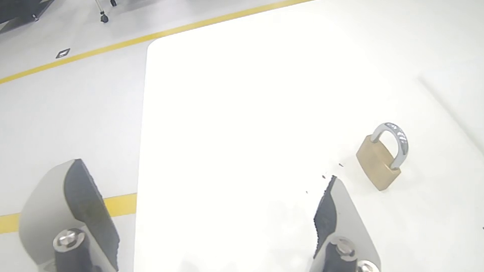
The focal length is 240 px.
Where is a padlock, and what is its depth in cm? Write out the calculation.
Position in the image: (378, 163)
Endpoints: (368, 135), (400, 172)
Size in the image = √((400 − 368)² + (172 − 135)²) = 49 px
Physical size ≈ 4.2 cm
Distance from the camera = focal length × physical size / size in the image = 240 × 4.2 / 49 = 20.6 cm
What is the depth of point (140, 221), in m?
0.260
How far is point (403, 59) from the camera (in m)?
0.310
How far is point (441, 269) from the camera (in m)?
0.184
